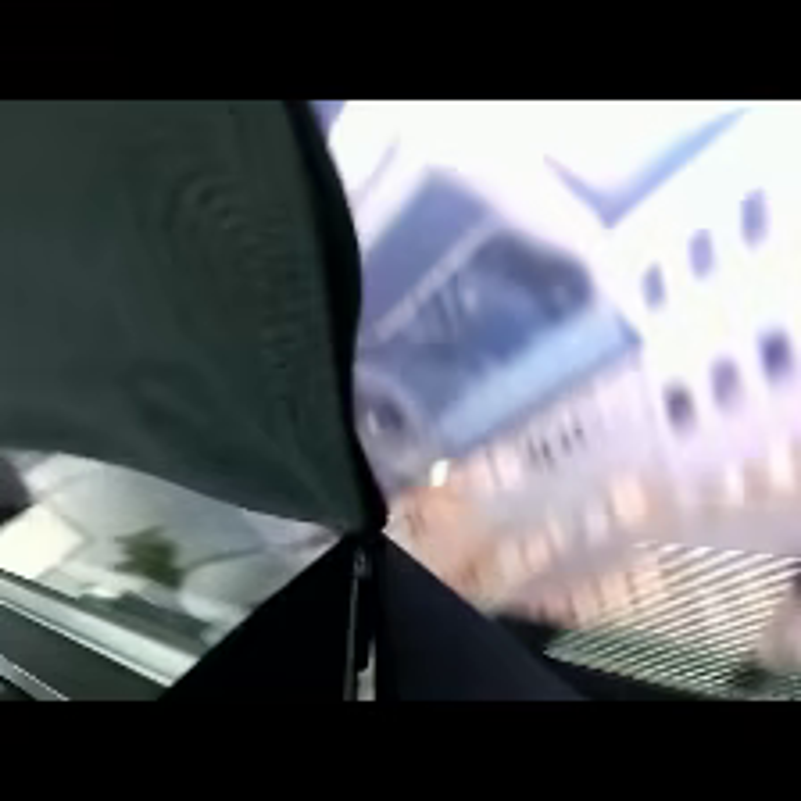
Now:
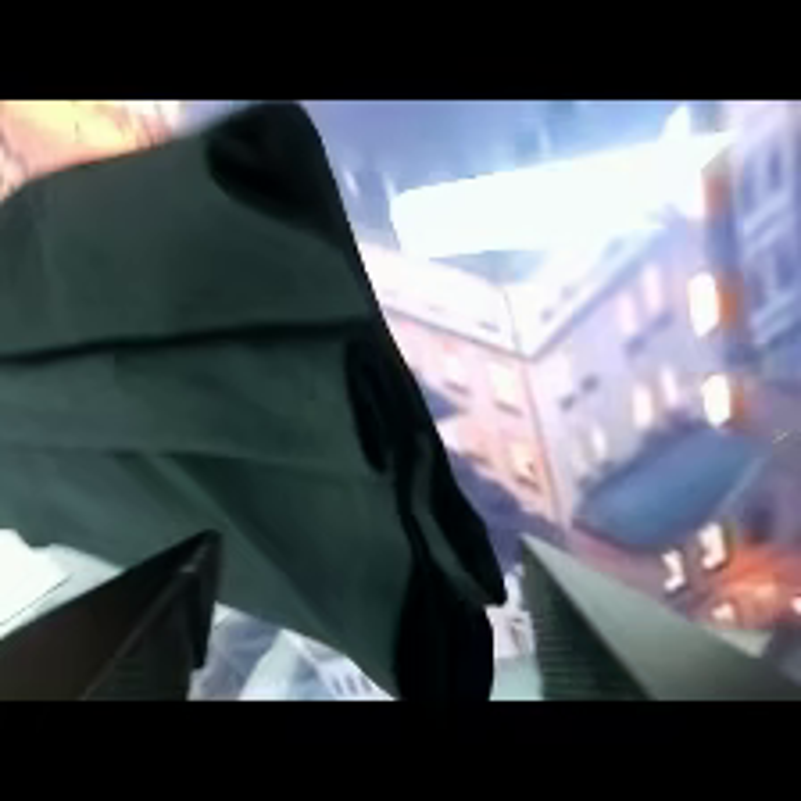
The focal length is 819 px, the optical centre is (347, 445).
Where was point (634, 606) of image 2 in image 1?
on the gripper
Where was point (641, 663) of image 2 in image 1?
on the gripper
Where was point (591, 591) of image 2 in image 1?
on the gripper
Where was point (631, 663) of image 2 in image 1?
on the gripper
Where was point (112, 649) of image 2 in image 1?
on the gripper
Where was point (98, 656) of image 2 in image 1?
on the gripper
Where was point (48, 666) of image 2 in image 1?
on the gripper
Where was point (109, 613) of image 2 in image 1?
on the gripper
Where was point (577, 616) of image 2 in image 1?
on the gripper
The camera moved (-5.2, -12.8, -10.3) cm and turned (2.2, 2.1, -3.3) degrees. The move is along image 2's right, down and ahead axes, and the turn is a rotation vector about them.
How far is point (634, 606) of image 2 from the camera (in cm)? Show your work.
Match in image 1: it moves with the camera, so can't triangulate
Estimated depth ≈ 12.8 cm
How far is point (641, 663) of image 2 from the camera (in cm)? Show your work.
Match in image 1: it moves with the camera, so can't triangulate
Estimated depth ≈ 11.1 cm
